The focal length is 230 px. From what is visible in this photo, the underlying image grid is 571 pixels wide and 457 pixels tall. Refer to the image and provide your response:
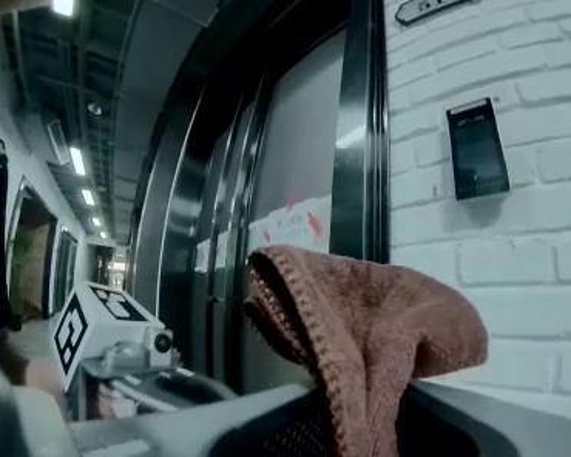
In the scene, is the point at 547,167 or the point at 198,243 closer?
the point at 547,167

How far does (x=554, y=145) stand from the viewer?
163mm

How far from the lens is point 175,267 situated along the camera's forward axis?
1.95 meters

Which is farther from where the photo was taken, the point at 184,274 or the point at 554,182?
the point at 184,274

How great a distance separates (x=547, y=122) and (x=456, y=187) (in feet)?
0.56

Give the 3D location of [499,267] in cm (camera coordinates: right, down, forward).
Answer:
(25.5, 4.3, 20.0)

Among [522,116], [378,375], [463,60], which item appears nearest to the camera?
[378,375]

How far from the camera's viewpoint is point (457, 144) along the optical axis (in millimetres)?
259

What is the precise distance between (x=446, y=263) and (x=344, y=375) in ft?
0.92

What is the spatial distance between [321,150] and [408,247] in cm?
61.5

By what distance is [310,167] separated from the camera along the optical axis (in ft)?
2.86

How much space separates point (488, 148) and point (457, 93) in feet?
0.49

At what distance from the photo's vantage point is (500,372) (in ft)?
0.54

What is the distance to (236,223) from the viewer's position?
1.20m

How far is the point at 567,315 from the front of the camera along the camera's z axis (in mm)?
119

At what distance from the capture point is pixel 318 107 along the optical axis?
943mm

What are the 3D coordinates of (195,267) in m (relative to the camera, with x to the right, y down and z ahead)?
(-0.698, 0.285, 1.842)

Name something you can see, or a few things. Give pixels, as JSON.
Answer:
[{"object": "cloth", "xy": [366, 326]}, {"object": "small number plate", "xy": [449, 0]}]
